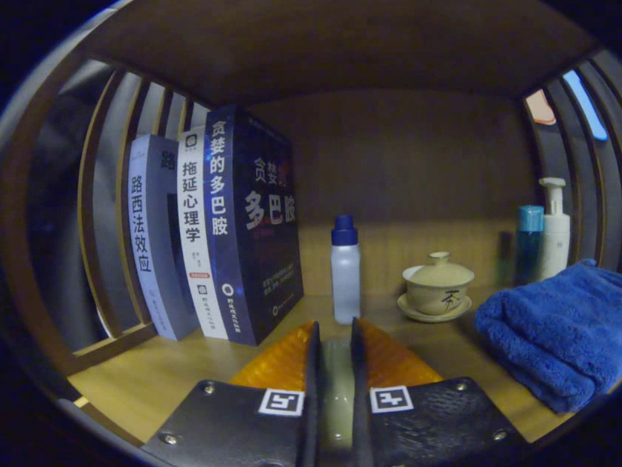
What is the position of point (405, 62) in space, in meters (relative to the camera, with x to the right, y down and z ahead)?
(0.114, -0.259, 0.223)

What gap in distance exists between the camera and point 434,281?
0.214m

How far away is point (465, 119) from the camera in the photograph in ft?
0.915

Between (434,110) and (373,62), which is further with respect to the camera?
(434,110)

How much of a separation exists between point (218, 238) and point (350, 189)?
201 millimetres

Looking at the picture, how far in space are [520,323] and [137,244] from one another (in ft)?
1.118

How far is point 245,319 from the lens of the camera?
21.3 centimetres

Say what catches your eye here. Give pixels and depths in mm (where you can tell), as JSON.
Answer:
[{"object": "lidded tea bowl", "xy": [437, 288], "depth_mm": 208}, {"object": "plain wooden panel", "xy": [405, 158], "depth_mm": 310}, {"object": "folded blue towel", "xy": [569, 329]}, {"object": "wooden board", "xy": [331, 24]}, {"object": "small white bottle", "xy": [345, 269], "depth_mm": 240}]

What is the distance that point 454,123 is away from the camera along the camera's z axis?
28.4 cm

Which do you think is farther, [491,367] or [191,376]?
[191,376]

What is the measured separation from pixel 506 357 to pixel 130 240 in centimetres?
35.6

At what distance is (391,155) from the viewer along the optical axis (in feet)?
1.031

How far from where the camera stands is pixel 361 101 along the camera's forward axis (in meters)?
0.313

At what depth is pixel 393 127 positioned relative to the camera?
30.8cm

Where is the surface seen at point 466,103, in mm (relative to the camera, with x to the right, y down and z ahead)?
(239, -242, 273)

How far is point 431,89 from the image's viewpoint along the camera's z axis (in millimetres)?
284

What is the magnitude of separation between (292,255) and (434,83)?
0.366 m

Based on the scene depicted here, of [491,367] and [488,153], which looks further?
[488,153]
